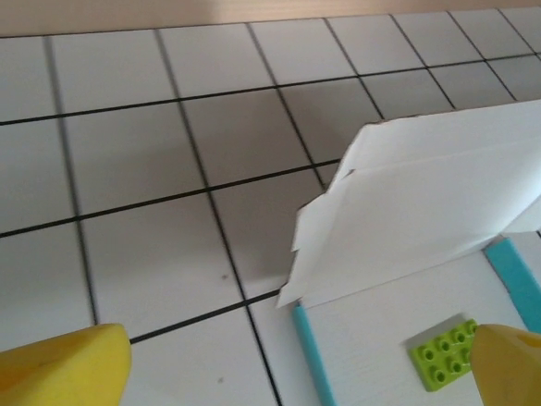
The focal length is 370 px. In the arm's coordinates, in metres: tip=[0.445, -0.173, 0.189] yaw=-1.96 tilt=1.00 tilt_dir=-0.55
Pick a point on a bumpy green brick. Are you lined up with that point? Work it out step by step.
Bumpy green brick: pixel (440, 360)
Going straight down, the gripper lands at: (235, 388)
Error right in the picture ≈ 0.151 m
Error up in the picture ≈ 0.021 m
Picture right, in the arm's axes = (cos(yaw), sin(yaw)) = (cos(-1.96), sin(-1.96)) = (-0.379, -0.925)
Picture up, in the arm's axes = (-sin(yaw), cos(yaw)) = (0.925, -0.379)
Move = error right · picture right + error up · picture up = 0.151 · (-0.379, -0.925) + 0.021 · (0.925, -0.379) = (-0.038, -0.148) m
Goal = tip + move = (0.445, -0.173) + (-0.038, -0.148) = (0.407, -0.321) m
Distance to move = √((-0.038)² + (-0.148)²) = 0.153 m
Lined up (within 0.02 m)? 0.153 ≥ 0.02, so no
